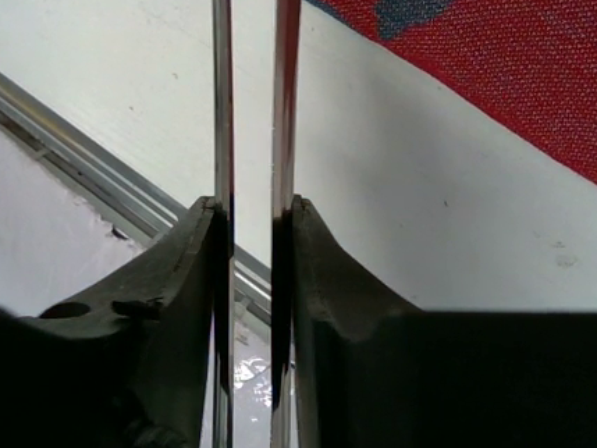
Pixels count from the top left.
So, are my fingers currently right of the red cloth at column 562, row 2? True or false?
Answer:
false
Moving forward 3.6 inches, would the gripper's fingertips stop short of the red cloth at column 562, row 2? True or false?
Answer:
false
